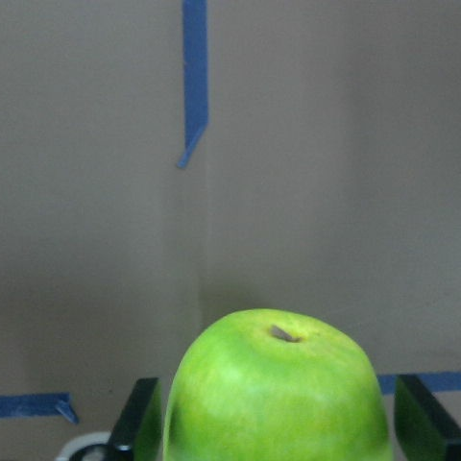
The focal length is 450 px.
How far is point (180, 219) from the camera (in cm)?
19.1
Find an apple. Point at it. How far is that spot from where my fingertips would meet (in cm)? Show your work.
Where the fingertips would meet: at (275, 392), depth ≈ 16.0 cm
Apple: at (273, 386), depth ≈ 14.8 cm
Forward = object depth - fingertip depth = 14.8 - 16.0 = -1.2 cm
Right of the fingertips ≈ -0.2 cm
Down from the fingertips ≈ -0.6 cm
Straight-line distance = √(forward² + right² + down²) = √((-1.2)² + (-0.2)² + (-0.6)²) = 1.4 cm
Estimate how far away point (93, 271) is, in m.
0.189
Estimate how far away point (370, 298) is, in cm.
20.4
